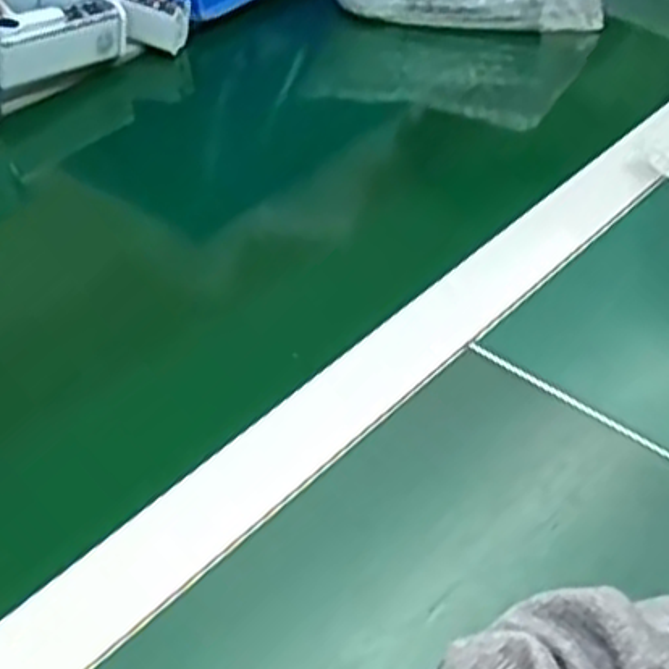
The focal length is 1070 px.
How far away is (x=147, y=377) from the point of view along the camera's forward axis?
1.01 m

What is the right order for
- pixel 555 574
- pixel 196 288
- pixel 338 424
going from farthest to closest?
pixel 196 288, pixel 338 424, pixel 555 574

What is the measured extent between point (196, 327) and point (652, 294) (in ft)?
1.67

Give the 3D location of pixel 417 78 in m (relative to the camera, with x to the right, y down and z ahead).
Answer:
(0.063, -0.194, 0.842)

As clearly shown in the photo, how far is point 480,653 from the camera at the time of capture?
1.106ft

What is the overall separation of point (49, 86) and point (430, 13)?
286mm

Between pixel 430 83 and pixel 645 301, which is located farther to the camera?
pixel 430 83

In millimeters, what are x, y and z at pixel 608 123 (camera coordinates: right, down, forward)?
(266, -203, 1078)

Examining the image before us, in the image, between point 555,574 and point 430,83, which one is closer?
point 555,574

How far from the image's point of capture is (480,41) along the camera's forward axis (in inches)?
32.32

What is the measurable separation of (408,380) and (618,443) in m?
0.21

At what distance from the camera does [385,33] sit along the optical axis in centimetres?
82.6

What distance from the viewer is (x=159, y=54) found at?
0.76 metres

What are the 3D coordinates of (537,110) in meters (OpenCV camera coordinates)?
(0.155, -0.171, 0.852)

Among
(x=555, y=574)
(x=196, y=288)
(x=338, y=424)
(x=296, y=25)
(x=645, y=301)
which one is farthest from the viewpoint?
(x=196, y=288)

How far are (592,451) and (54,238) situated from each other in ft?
1.98

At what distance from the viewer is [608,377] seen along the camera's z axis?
0.59 metres

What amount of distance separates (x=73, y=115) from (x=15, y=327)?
303mm

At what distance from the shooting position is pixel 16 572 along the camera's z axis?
1.03 meters

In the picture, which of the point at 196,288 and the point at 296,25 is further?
the point at 196,288

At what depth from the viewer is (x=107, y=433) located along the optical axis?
3.361 ft

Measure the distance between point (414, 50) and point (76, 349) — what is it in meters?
0.41

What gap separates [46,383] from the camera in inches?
39.43
